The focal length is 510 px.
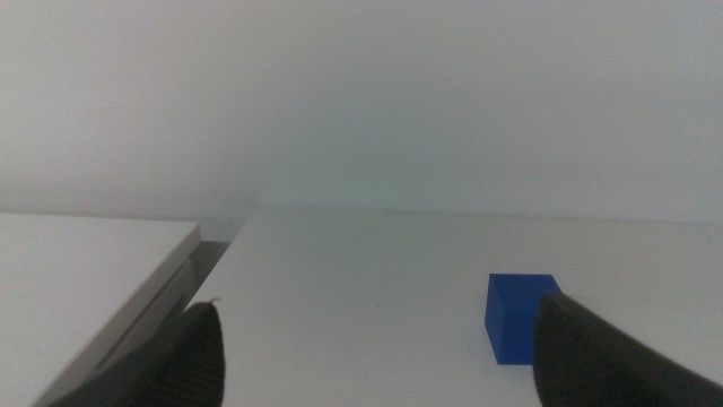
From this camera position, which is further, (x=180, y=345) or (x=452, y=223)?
(x=452, y=223)

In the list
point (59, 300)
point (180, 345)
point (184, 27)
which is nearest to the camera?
point (180, 345)

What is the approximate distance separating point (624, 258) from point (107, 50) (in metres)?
0.623

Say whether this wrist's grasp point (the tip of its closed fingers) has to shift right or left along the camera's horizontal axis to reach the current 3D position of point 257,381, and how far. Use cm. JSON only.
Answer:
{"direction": "left", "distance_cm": 8.1}

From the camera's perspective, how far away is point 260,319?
44.7 cm

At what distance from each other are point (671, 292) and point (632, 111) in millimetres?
210

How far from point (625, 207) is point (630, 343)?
0.599m

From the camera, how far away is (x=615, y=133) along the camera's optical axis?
59.1 centimetres

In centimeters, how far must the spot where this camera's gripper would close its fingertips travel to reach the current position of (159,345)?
4.8

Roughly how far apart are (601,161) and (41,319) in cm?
60.0

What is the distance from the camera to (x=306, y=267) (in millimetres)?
528

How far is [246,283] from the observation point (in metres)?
0.501

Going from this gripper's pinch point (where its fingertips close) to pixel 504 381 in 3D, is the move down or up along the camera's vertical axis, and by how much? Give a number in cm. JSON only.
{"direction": "down", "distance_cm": 10.0}

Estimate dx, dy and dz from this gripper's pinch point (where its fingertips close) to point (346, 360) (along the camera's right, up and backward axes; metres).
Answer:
(-0.016, -0.091, -0.280)

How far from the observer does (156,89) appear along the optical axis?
614 millimetres

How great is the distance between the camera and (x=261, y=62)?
592 mm

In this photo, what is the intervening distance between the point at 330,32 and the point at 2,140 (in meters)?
0.446

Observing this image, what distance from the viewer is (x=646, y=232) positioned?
1.967 feet

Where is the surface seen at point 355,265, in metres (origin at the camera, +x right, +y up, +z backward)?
(-0.006, -0.064, -0.533)

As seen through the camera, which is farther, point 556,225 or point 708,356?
point 556,225

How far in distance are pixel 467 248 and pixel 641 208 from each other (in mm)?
234

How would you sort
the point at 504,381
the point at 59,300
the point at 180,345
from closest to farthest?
the point at 180,345 < the point at 504,381 < the point at 59,300

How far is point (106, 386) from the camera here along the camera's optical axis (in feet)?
0.267

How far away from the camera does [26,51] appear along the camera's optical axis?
0.605 m

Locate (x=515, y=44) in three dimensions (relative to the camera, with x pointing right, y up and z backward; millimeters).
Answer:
(169, 174, -561)

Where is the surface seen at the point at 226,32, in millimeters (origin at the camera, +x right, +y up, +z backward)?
(-153, 194, -582)

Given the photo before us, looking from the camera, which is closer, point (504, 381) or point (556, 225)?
point (504, 381)
